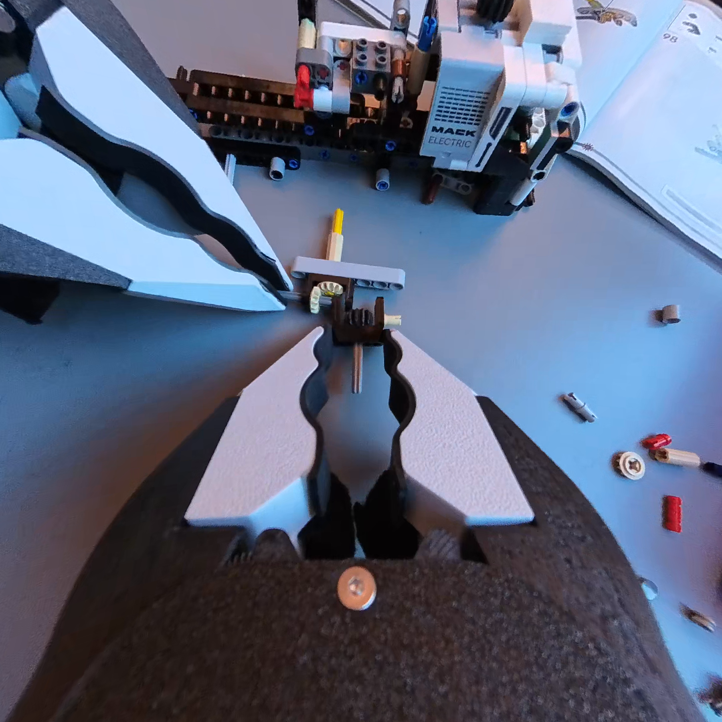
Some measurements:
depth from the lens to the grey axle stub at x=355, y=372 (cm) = 14.7
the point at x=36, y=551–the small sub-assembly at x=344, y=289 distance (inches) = 6.5
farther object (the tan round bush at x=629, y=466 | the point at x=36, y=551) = tan round bush at x=629, y=466
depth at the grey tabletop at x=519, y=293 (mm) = 173
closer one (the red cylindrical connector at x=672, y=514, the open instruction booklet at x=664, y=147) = red cylindrical connector
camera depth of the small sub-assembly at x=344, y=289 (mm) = 160
